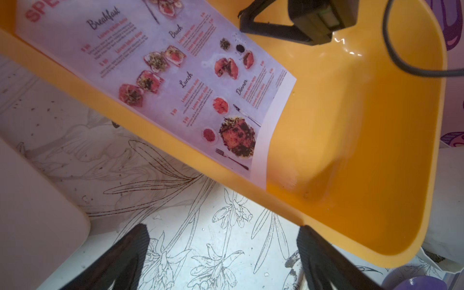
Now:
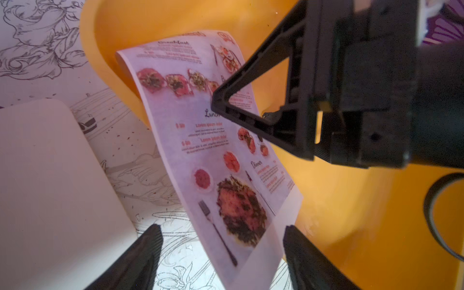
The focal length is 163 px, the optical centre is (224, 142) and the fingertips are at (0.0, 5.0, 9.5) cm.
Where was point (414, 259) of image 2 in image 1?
[389, 172]
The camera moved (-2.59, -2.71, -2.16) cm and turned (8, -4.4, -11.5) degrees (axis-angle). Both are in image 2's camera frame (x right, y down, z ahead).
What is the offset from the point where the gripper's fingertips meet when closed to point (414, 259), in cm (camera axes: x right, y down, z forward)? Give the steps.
Same point in image 1: (389, 172)
Lens distortion: small, but non-square pixels can throw off triangulation
Depth ≈ 15.8 cm
Right of the camera ≈ 18.5 cm
Down from the camera ≈ 10.7 cm
Offset = (right, down, depth) − fingertips = (18.5, 10.7, 15.8) − (0.0, 5.0, 9.5) = (18.5, 5.7, 6.3) cm
Between the fingers? no
